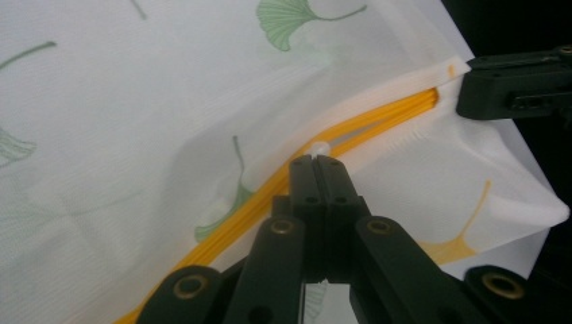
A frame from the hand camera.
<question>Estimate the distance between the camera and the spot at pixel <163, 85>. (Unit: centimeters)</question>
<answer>14.0</answer>
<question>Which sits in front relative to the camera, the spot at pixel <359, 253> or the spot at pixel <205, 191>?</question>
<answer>spot at pixel <359, 253></answer>
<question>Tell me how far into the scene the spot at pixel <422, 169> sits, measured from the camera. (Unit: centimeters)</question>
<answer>15.8</answer>
